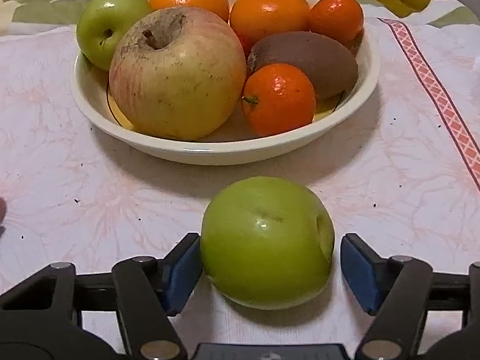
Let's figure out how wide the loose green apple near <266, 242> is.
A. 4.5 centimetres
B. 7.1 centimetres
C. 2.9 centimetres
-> A
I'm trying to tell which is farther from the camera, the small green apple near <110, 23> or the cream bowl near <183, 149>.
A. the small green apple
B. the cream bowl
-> A
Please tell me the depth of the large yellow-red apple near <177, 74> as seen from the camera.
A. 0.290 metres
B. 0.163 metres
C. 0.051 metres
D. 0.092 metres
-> B
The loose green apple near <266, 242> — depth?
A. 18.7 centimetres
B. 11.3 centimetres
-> B
